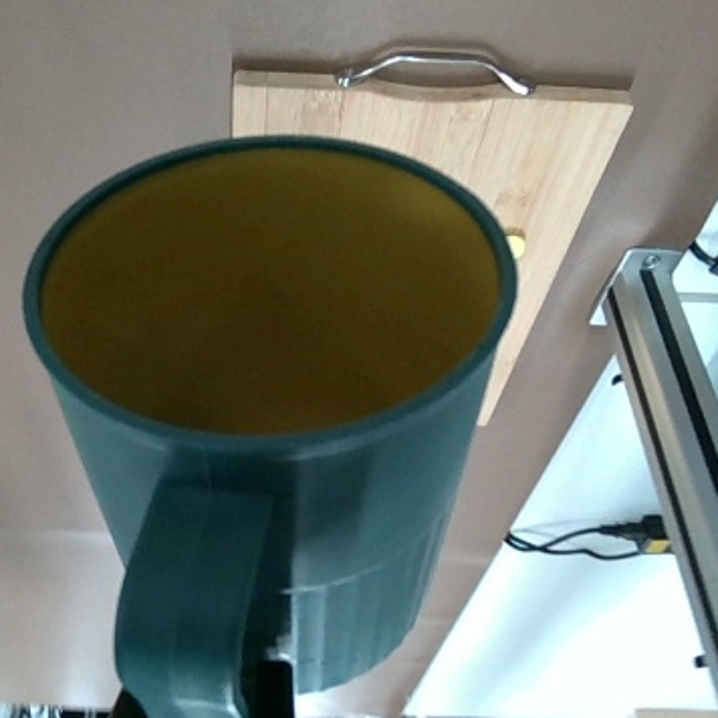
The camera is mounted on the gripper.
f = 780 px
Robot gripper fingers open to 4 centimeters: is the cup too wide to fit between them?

yes

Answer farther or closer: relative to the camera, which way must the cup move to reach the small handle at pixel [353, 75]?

farther

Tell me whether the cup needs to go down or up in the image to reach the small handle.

up

